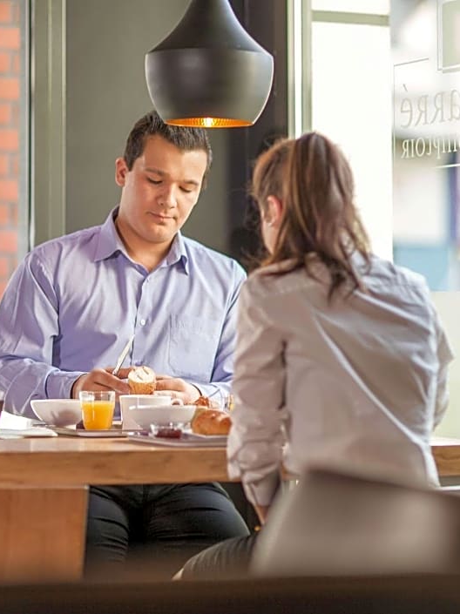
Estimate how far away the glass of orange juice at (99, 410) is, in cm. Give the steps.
Edge pixels: (96, 391), (96, 430)
True size ≈ 8.0 cm
Size in the image = 430 − 391 = 39 px
Focal length ≈ 2140 px
Distance from the camera = focal length × true size / size in the image = 2140 × 8.0 / 39 = 439.0 cm
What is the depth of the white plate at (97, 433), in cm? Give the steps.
Edge pixels: (54, 432), (135, 432)
True size ≈ 16.0 cm
Size in the image = 135 − 54 = 81 px
Distance from the camera = focal length × true size / size in the image = 2140 × 16.0 / 81 = 422.7 cm
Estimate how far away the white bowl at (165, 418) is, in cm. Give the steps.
Edge pixels: (128, 415), (195, 411)
True size ≈ 13.1 cm
Size in the image = √((195 − 128)² + (415 − 411)²) = 67 px
Distance from the camera = focal length × true size / size in the image = 2140 × 13.1 / 67 = 418.4 cm
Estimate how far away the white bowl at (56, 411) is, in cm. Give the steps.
Edge pixels: (32, 411), (81, 411)
True size ≈ 10.1 cm
Size in the image = 81 − 32 = 49 px
Distance from the camera = focal length × true size / size in the image = 2140 × 10.1 / 49 = 441.1 cm
